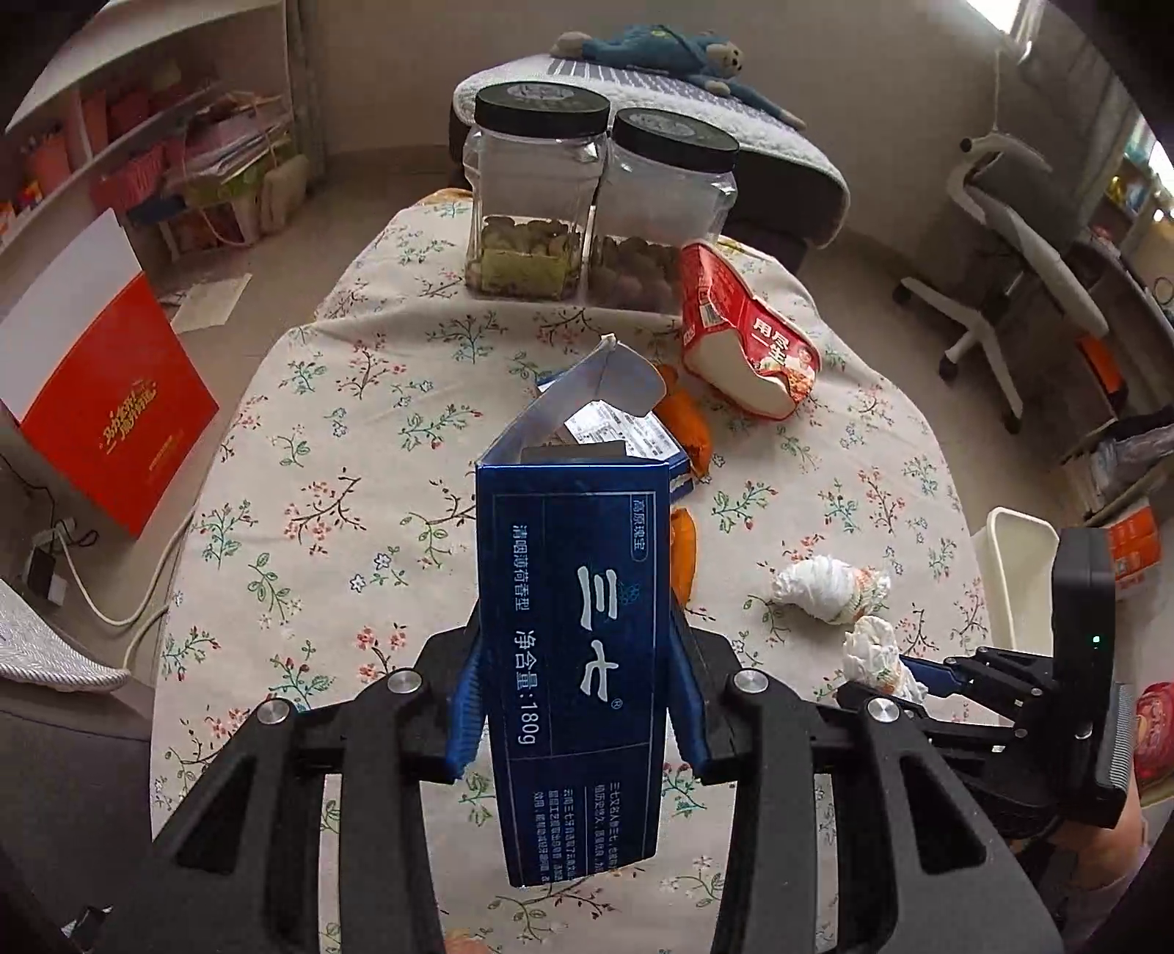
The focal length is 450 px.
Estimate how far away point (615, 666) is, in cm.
9.2
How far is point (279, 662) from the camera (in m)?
0.187
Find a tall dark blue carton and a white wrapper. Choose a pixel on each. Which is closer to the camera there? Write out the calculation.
Tall dark blue carton: at (572, 525), depth ≈ 9.1 cm
White wrapper: at (825, 588), depth ≈ 22.5 cm
Depths: 9.1 < 22.5
Answer: tall dark blue carton
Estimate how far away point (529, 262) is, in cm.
31.6
